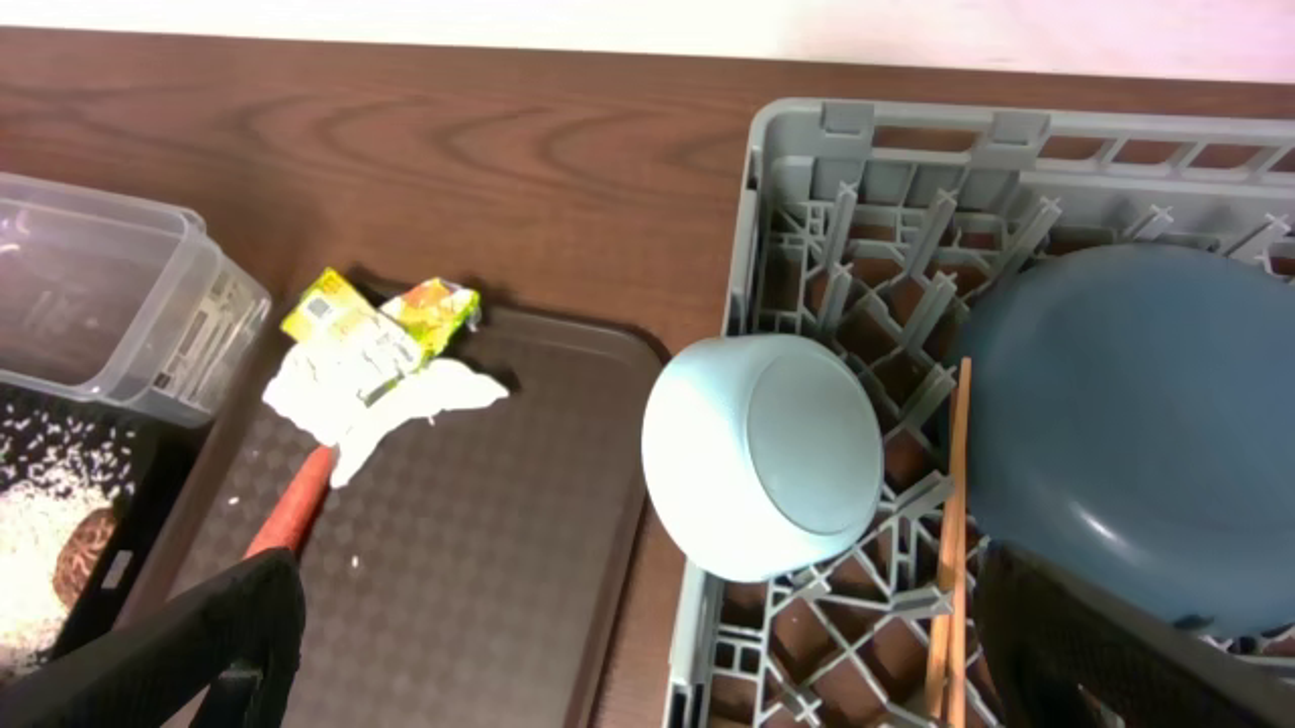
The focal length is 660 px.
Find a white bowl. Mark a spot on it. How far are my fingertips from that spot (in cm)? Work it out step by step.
Where the fingertips would meet: pixel (639, 601), depth ~ 9.5 cm
White bowl: pixel (761, 435), depth ~ 26.9 cm
Ahead = object depth - fingertip depth = 26.9 - 9.5 = 17.4 cm
Right of the fingertips ~ 4.9 cm
Down from the fingertips ~ -0.4 cm
Straight-line distance = sqrt(ahead**2 + right**2 + down**2) = sqrt(17.4**2 + 4.9**2 + (-0.4)**2) = 18.1 cm
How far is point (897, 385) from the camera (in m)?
0.408
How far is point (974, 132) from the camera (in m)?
0.398
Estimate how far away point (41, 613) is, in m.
0.422
